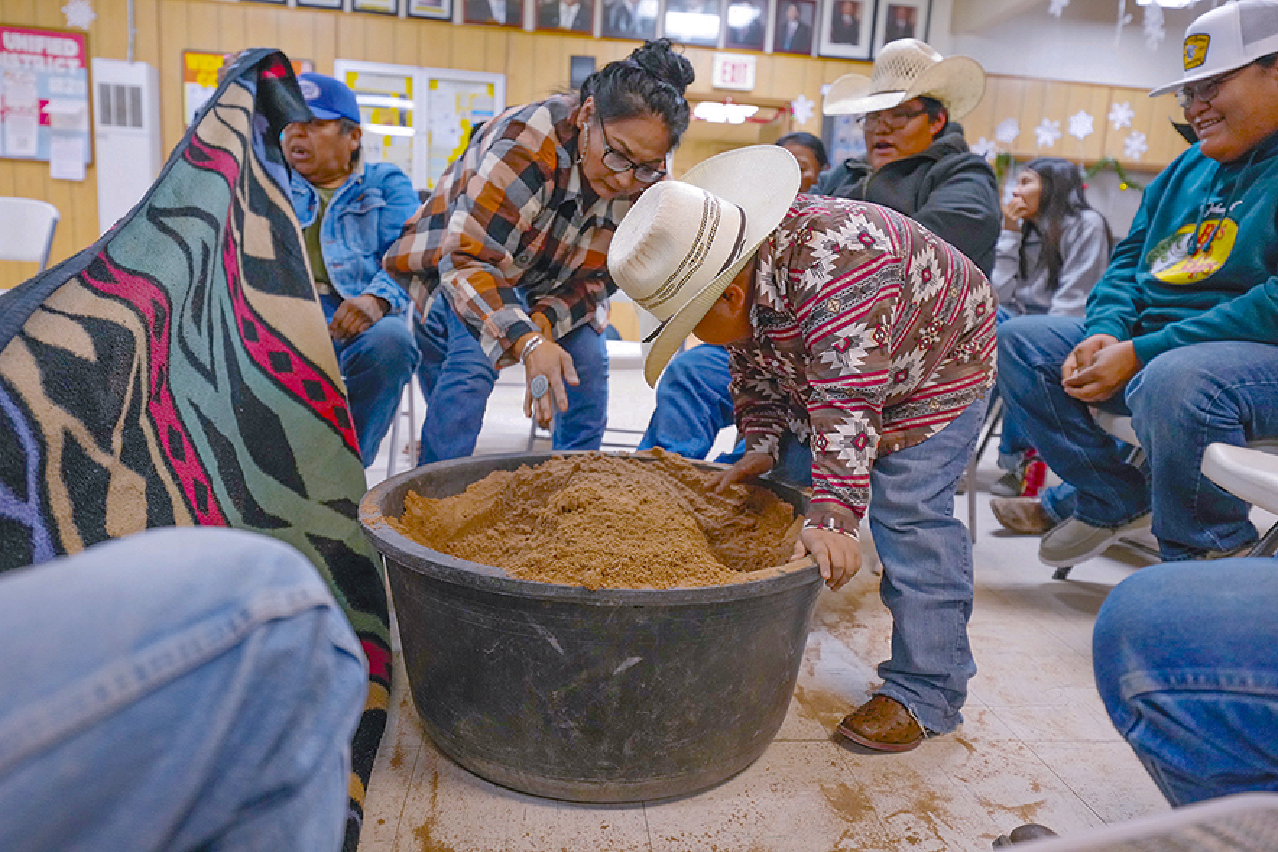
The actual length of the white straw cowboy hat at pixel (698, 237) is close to 0.38 m.
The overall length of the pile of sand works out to 0.63 m.
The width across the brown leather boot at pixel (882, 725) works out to 0.08 m.
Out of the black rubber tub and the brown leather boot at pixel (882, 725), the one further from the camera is the brown leather boot.
